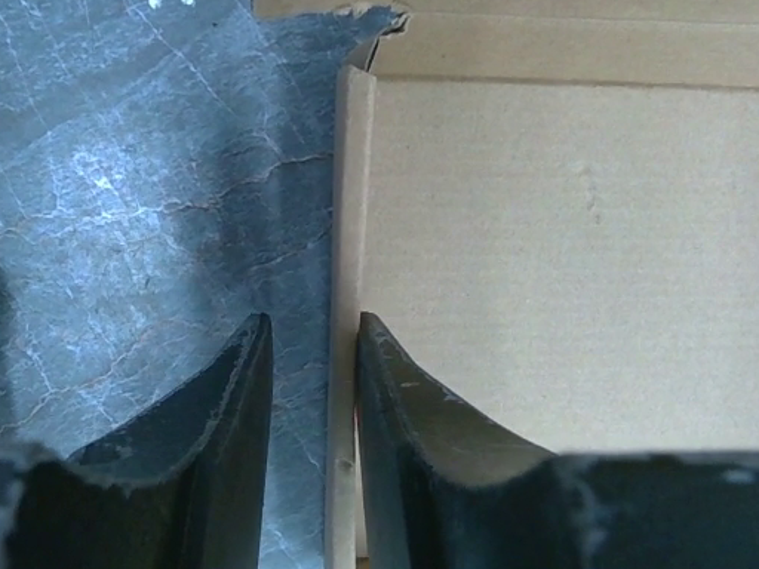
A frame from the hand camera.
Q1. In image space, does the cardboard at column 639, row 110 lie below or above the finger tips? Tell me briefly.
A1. The cardboard at column 639, row 110 appears above the finger tips in the image.

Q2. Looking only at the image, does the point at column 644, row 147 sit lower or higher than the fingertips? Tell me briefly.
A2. In the image, the point at column 644, row 147 appears higher than the fingertips.

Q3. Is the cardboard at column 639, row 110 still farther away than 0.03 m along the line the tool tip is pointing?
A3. Yes

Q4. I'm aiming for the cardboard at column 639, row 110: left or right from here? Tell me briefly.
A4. Right, as far as I can tell.

